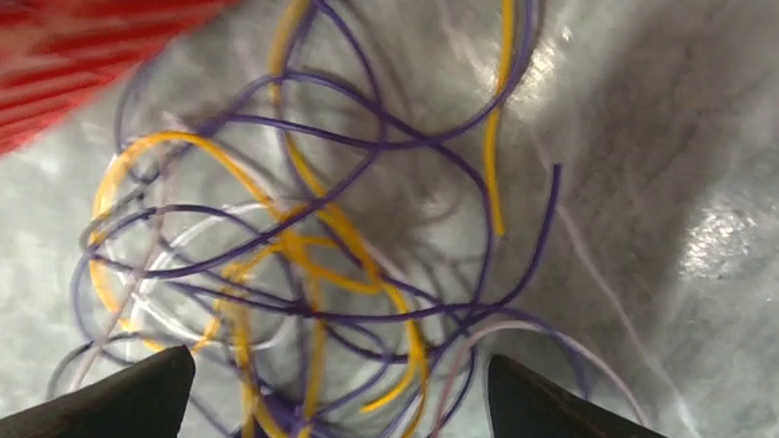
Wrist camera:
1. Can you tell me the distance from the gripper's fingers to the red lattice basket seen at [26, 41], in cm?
around 10.0 cm
